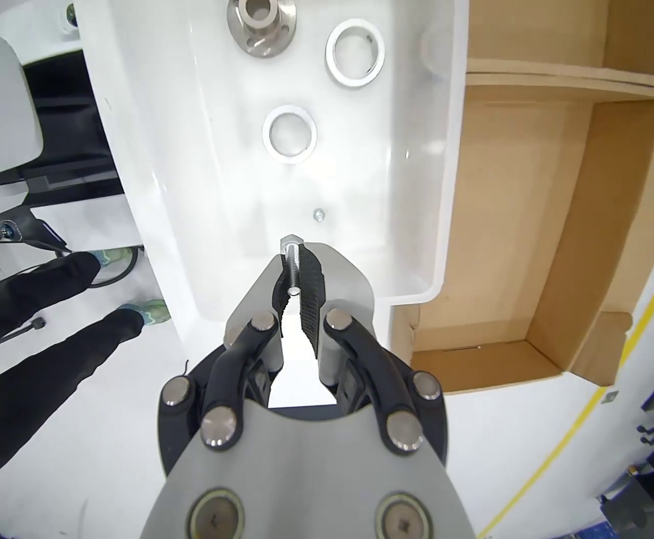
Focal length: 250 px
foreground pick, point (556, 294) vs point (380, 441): point (380, 441)
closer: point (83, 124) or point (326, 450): point (326, 450)
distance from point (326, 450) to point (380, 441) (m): 0.013
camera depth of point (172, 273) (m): 0.283
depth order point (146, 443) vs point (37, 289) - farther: point (146, 443)
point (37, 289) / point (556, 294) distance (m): 1.221
